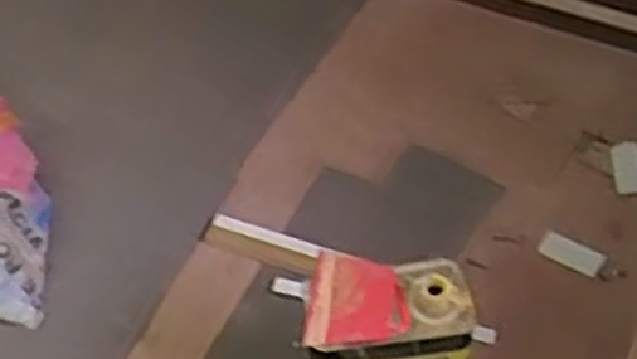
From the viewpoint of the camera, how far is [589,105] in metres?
1.456

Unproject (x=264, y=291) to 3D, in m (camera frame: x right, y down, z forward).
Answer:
(-0.068, 0.142, 1.274)

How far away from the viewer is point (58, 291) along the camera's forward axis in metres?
1.304

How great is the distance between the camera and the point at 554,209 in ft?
4.296

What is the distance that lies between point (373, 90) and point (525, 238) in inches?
12.20

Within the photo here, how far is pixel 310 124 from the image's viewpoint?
1410 millimetres

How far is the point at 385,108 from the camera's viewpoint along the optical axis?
1437 millimetres

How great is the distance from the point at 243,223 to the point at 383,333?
401 mm

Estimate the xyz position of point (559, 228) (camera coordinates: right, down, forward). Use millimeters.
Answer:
(311, 63, 1301)

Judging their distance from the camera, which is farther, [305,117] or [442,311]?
[305,117]

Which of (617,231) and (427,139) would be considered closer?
(617,231)

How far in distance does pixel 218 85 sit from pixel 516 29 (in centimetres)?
47.5

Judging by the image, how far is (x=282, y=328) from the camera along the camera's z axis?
1.248m

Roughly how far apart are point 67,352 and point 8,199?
218mm

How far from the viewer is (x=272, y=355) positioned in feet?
4.046

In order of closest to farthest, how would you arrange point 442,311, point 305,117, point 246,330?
point 442,311, point 246,330, point 305,117

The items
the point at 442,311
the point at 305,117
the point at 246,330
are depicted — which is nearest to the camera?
the point at 442,311

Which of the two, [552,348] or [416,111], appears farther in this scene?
[416,111]

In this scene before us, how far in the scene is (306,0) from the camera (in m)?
1.652

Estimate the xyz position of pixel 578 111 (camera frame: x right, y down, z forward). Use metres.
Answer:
(0.378, -0.099, 1.462)

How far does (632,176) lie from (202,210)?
600mm

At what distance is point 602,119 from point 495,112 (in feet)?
0.515

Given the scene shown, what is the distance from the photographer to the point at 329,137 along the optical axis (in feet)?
4.639
